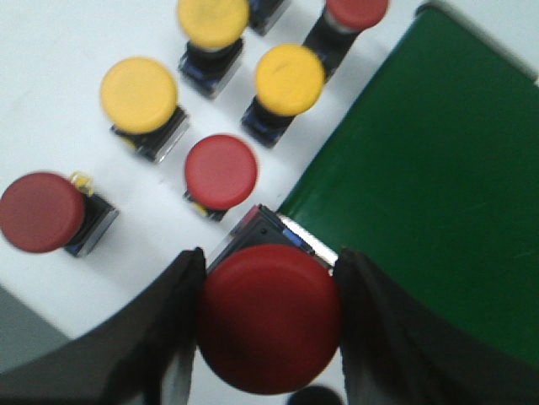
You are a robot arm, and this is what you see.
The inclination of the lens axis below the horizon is 82°.
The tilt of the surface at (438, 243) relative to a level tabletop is 1°.
